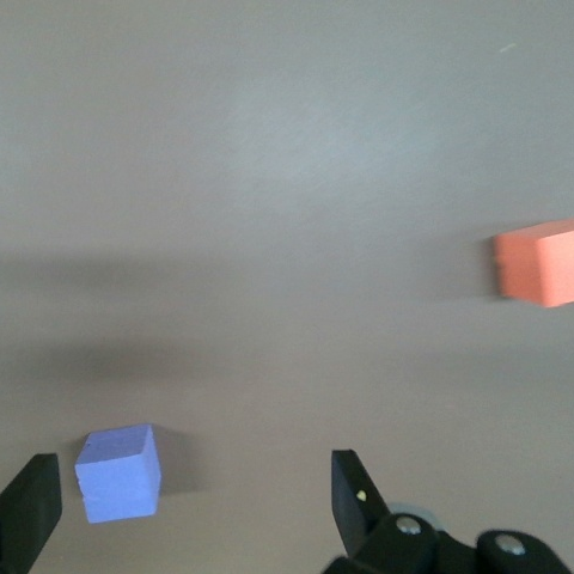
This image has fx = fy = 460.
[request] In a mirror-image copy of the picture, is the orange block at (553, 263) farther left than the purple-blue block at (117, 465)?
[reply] yes
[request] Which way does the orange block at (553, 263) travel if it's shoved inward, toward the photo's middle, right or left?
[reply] left
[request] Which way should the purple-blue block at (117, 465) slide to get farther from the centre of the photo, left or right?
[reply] left
